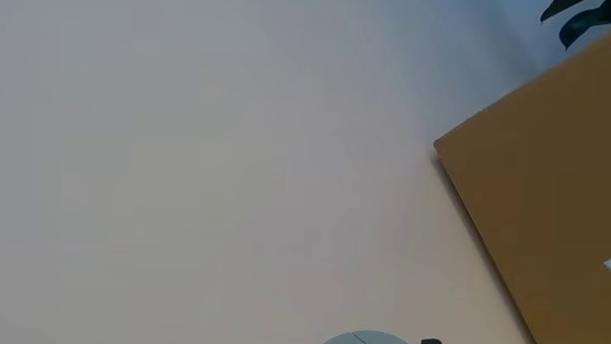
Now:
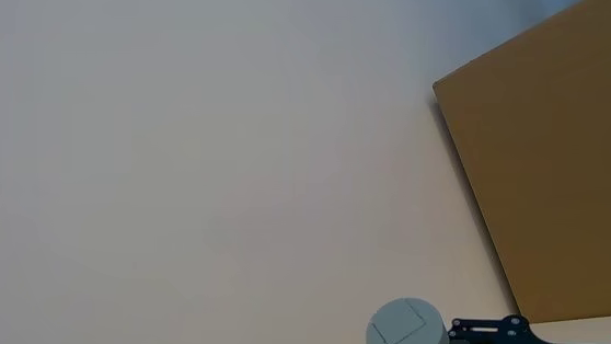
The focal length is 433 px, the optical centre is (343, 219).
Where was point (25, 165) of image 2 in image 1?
[68, 267]
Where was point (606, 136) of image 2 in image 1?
[605, 180]
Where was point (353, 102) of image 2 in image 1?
[360, 168]
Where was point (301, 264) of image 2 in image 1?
[325, 333]
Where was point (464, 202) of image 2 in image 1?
[475, 251]
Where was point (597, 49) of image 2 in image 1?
[586, 101]
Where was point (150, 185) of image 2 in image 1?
[180, 272]
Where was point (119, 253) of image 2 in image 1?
[155, 341]
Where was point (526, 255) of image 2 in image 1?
[542, 300]
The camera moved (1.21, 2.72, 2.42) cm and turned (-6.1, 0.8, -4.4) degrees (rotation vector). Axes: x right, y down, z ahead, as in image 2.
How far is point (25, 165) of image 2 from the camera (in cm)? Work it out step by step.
Match in image 1: (68, 267)
Lens distortion: small
Corrected for the turn = (68, 267) rotated by (6.1, -0.8, 4.4) degrees = (59, 199)
Parallax in x = 59 - 25 = 34 px
Pixels from centre = 59 - 343 = -284 px
Depth = (focal length × move right - pixels from centre × move ahead) / parallax = (433 × 1.21 - (-284) × 2.42) / 34 = (523.93 - (-687.28)) / 34 = 1211.21 / 34 = 35.6 cm
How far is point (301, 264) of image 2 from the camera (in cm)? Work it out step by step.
Match in image 1: (325, 333)
Lens distortion: small
Corrected for the turn = (325, 333) rotated by (6.1, -0.8, 4.4) degrees = (313, 283)
Parallax in y = 283 - 264 = 19 px
Pixels from centre = 283 - 219 = 64 px
Depth = (focal length × move down - pixels from centre × move ahead) / parallax = (433 × 2.72 - 64 × 2.42) / 19 = (1177.76 - 154.88) / 19 = 1022.88 / 19 = 53.8 cm
